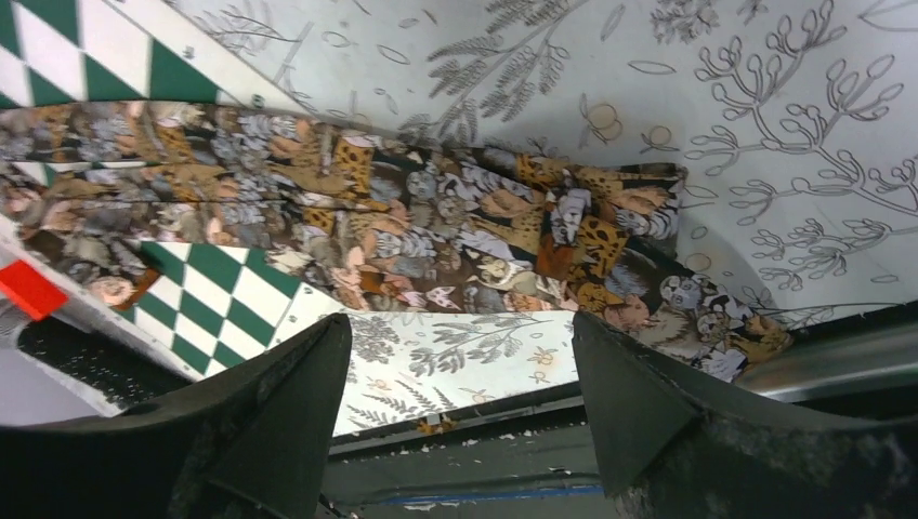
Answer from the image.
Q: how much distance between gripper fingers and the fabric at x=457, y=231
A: 0.053 m
